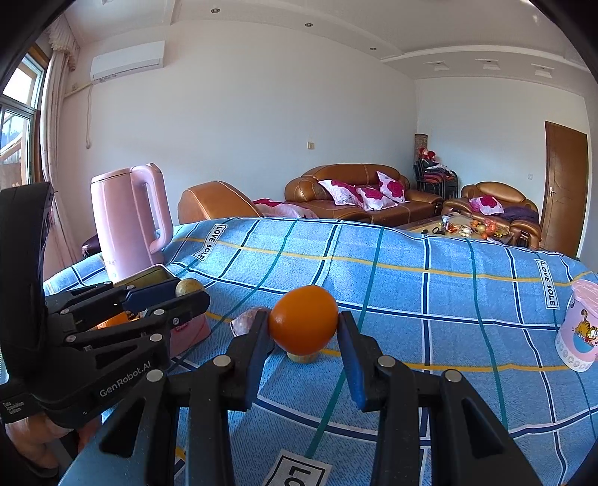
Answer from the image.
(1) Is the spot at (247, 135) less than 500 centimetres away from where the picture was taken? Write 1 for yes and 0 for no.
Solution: 1
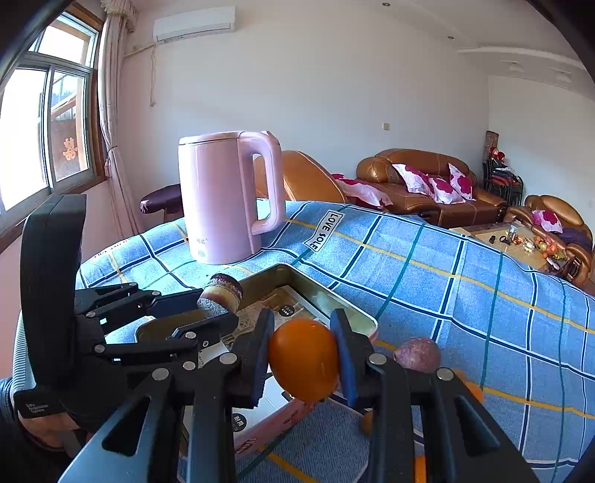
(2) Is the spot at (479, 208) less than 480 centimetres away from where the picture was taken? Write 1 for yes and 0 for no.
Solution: 1
